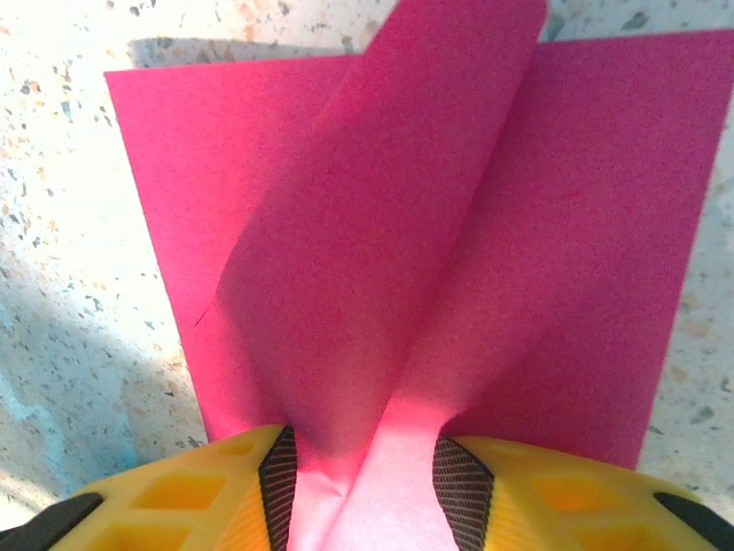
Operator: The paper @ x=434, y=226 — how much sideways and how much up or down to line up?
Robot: 0.9 cm right and 4.9 cm up.
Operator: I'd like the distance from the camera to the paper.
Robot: 7.0 cm.
